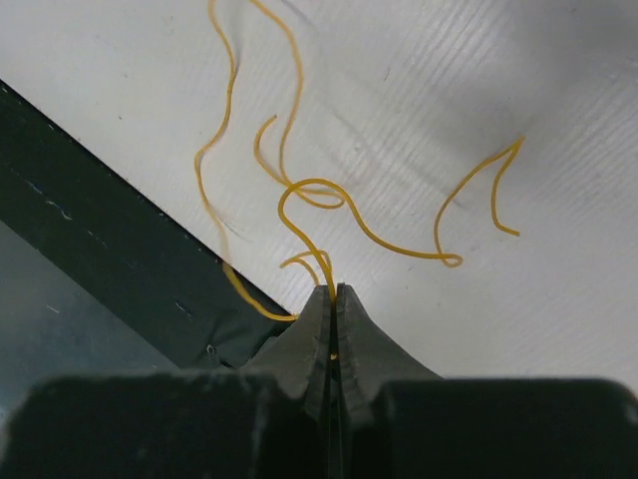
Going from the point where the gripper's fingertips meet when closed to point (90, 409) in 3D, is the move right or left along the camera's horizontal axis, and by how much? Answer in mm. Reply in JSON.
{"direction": "left", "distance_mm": 22}

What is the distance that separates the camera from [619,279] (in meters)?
0.213

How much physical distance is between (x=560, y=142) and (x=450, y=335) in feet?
0.428

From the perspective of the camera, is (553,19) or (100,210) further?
(100,210)

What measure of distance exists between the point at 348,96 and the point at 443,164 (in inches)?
2.45

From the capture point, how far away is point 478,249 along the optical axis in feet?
0.777

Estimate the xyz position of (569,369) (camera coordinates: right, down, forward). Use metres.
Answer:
(0.147, 0.076, 0.244)

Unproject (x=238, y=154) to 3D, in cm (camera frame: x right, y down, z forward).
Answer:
(-5.0, -5.4, 27.4)

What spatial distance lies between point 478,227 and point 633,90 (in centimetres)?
9.2

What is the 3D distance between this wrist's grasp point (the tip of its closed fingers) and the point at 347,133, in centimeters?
12.0

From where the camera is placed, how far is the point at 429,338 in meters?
0.274

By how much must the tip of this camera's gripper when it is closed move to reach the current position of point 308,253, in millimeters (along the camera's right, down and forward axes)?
(-12, -10, 134)

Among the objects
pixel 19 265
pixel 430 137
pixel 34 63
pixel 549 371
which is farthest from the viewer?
pixel 19 265

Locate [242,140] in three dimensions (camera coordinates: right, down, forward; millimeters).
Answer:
(-47, -61, 268)

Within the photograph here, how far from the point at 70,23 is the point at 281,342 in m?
0.292

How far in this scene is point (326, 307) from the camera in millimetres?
116

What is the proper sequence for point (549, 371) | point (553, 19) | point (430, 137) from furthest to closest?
point (549, 371) → point (430, 137) → point (553, 19)

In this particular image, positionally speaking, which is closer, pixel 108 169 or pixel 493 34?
pixel 493 34

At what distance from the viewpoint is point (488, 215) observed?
22.7 cm

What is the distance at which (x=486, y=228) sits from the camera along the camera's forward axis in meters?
0.230

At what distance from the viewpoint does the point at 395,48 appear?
0.212 meters

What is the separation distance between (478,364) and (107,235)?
0.298 meters

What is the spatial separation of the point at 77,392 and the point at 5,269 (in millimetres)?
498

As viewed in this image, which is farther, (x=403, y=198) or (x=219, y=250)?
(x=219, y=250)

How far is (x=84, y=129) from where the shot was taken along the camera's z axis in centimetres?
31.6

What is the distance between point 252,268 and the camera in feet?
1.009

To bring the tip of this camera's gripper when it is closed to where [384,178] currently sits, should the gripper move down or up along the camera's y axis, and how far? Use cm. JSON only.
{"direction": "up", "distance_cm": 5.4}
